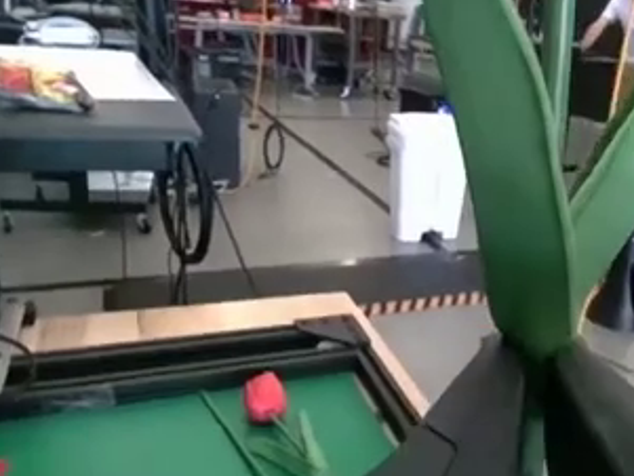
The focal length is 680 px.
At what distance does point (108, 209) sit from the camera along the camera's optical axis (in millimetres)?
3734

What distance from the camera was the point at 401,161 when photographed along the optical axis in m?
3.479

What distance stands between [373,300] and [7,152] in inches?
83.52

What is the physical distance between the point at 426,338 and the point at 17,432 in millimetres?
2151

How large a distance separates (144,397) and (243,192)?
12.117 ft

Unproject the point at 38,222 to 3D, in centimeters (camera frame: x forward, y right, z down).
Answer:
(355.6, -127.4, -7.1)

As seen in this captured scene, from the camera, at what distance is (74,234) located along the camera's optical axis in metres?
3.409

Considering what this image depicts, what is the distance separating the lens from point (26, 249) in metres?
3.220

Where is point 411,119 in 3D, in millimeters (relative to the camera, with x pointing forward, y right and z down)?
(3413, 482, -597)

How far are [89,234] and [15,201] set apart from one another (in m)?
0.507

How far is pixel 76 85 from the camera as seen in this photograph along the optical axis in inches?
39.07

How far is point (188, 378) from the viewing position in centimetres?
63.5

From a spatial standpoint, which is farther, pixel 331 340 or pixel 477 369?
pixel 331 340

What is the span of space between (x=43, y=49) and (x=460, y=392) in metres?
1.271

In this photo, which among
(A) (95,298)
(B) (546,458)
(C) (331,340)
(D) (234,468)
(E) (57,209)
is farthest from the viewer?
(E) (57,209)

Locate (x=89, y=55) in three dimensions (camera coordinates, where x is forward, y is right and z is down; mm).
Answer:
(1233, -364, -300)

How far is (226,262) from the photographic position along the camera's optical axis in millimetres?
3190

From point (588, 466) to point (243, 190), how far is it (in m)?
4.300

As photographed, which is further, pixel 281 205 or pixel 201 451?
pixel 281 205

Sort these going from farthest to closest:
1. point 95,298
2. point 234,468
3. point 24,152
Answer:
point 95,298 → point 24,152 → point 234,468

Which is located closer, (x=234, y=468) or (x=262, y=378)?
(x=234, y=468)

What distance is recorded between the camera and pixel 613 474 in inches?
2.33

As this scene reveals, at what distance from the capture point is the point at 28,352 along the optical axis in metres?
0.656
